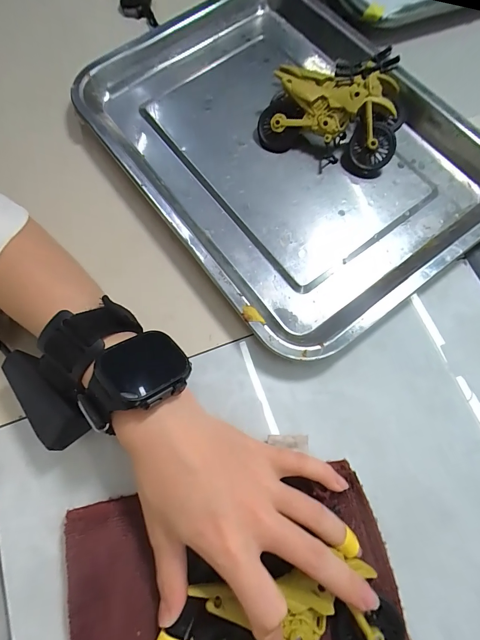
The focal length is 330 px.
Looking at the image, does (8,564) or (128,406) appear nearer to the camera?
(128,406)

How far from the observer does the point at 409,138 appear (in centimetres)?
30.6

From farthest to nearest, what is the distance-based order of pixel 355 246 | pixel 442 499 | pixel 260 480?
pixel 355 246
pixel 442 499
pixel 260 480

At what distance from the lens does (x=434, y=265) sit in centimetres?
25.4

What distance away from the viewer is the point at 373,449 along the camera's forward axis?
235mm

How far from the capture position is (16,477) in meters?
0.231

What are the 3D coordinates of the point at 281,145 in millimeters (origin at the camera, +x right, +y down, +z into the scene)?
(38, -162, 306)

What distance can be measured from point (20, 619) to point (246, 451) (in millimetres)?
176

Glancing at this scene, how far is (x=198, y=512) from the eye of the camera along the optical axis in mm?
179

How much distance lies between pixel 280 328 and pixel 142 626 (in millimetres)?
210

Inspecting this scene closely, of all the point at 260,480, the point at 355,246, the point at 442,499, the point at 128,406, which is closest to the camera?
the point at 128,406

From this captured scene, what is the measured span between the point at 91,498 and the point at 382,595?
0.642ft

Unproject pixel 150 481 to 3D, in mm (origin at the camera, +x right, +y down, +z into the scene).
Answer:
(-51, 92, 187)

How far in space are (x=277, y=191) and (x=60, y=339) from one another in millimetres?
213

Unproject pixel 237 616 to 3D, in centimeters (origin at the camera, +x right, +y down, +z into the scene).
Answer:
(-0.1, 16.7, 18.6)

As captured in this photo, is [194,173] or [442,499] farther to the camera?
[194,173]

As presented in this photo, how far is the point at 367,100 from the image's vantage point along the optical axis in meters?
0.277

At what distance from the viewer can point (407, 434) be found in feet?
0.779

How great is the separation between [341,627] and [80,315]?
0.243 meters

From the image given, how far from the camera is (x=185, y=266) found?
27.5 centimetres

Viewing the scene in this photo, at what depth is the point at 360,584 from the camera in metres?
0.183

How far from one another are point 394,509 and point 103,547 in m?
0.191

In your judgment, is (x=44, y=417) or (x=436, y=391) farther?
(x=436, y=391)
